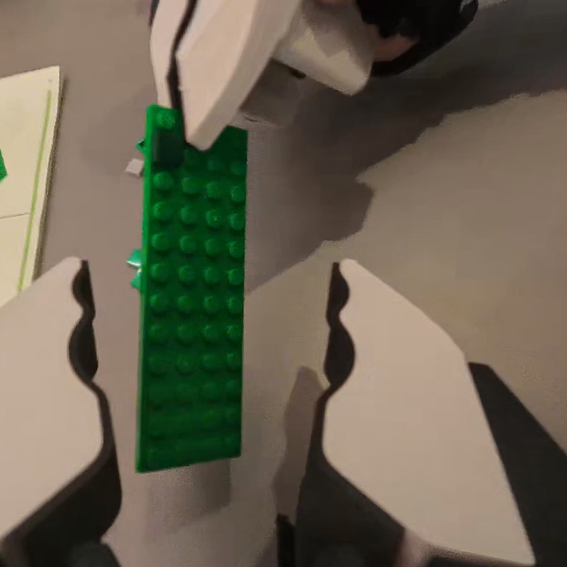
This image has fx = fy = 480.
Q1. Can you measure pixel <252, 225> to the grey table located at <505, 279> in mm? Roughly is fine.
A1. 102

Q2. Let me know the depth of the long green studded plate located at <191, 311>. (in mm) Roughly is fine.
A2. 128

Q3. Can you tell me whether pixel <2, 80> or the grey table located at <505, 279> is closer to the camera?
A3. grey table located at <505, 279>

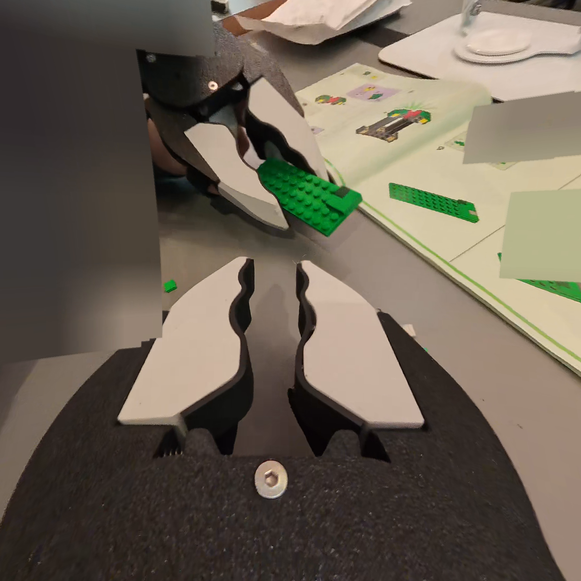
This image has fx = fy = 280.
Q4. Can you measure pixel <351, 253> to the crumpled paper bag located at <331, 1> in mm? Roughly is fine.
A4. 413

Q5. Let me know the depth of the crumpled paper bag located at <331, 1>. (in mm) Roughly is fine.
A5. 384

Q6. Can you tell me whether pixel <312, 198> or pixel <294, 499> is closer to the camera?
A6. pixel <294, 499>

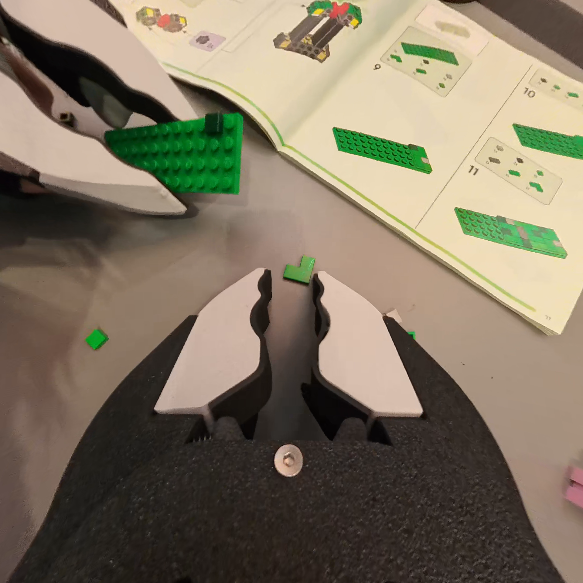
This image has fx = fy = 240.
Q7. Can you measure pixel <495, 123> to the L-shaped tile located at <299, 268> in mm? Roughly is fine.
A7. 170

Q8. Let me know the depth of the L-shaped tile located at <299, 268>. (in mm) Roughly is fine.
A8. 145

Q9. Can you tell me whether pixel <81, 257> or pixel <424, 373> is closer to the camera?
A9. pixel <424, 373>

